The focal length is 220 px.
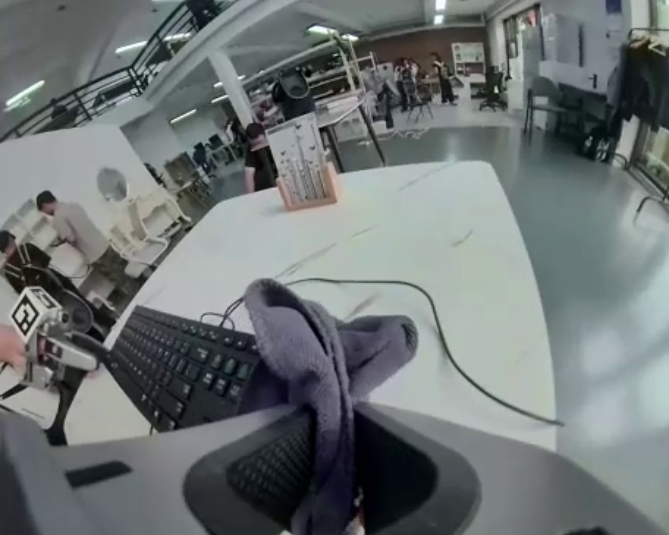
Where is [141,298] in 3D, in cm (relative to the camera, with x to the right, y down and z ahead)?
(-43.1, 5.6, 40.2)

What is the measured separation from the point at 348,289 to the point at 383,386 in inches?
4.15

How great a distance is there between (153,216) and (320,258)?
13.700 feet

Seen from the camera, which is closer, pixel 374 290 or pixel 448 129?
pixel 374 290

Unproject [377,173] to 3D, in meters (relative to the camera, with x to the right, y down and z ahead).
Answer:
(0.082, -0.182, 0.413)

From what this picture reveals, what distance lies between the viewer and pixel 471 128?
9.199ft

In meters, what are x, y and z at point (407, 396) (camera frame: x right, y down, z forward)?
(0.053, 0.092, 0.138)

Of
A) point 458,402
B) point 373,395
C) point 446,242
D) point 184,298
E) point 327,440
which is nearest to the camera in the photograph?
point 327,440

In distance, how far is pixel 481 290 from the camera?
0.18 meters

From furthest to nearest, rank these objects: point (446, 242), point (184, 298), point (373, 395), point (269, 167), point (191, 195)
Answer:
point (191, 195) > point (269, 167) > point (184, 298) > point (446, 242) > point (373, 395)

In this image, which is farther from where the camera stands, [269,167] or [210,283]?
[269,167]

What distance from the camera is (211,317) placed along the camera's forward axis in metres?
0.27

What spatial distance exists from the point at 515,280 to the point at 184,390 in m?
0.33

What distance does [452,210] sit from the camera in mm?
270

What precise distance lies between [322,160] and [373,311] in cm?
26.8

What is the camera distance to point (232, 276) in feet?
1.05

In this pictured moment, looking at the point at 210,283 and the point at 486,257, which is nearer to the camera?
the point at 486,257

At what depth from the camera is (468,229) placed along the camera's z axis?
0.24m

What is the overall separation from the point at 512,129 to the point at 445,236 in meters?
3.98

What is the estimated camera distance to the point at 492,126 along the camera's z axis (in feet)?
8.96

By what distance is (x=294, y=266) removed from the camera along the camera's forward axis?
28.6 centimetres

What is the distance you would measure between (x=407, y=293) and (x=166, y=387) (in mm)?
269

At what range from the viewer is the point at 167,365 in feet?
0.66
